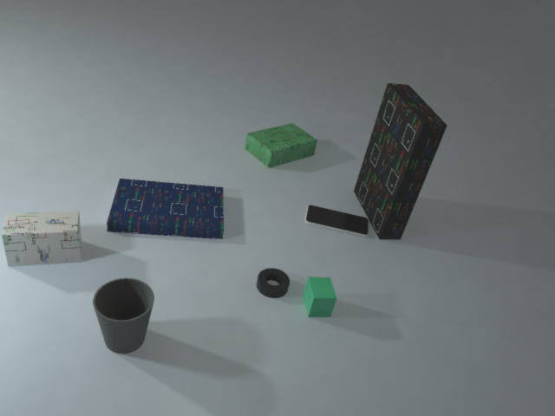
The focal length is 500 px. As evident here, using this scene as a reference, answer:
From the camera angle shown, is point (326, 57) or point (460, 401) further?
point (326, 57)

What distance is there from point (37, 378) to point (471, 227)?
40.19 inches

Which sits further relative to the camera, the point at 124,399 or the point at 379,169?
the point at 379,169

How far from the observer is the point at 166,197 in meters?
1.110

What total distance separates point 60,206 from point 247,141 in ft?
1.719

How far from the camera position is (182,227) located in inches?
40.76

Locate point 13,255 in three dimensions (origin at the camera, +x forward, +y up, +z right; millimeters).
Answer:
(891, -85, -475)

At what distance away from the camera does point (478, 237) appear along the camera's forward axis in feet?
4.046

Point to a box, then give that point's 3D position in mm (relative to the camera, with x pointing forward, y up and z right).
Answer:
(280, 145), at (1336, 170, 8)

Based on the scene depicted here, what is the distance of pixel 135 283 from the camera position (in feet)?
2.639

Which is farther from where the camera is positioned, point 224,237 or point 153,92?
point 153,92

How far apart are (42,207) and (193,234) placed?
32.7 cm

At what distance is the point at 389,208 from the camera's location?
43.60 inches

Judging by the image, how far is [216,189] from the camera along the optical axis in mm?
1166

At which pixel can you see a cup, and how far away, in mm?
(123, 307), 825 mm

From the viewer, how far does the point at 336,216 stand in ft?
3.899

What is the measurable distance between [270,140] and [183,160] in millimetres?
240

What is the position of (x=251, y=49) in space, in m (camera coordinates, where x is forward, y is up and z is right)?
(2.058, 0.658, -0.106)

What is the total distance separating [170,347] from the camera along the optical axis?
822 mm
